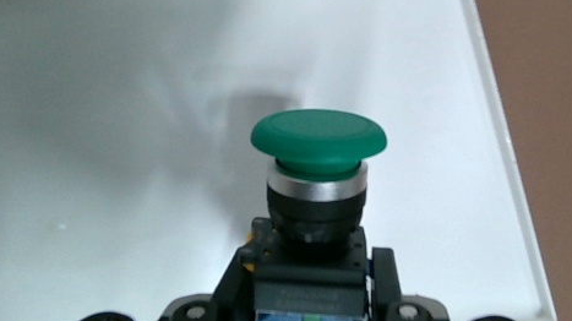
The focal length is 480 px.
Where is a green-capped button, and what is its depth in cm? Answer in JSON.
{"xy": [319, 145], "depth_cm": 12.9}
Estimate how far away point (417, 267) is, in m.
0.231
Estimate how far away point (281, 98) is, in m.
0.211
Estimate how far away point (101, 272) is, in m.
0.192
